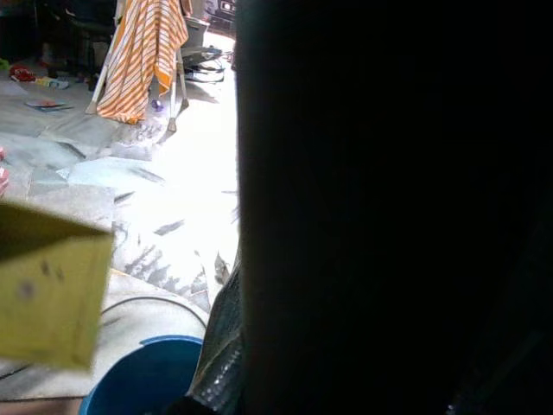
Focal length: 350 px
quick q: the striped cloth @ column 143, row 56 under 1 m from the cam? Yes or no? no
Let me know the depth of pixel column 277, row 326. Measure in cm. approximately 6.1 cm
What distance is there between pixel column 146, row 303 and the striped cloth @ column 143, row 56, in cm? approximately 166.1 cm
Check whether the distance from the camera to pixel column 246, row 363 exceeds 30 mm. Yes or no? yes
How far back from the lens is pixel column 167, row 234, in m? approximately 1.368 m
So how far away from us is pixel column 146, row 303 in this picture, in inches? approximately 42.1 in
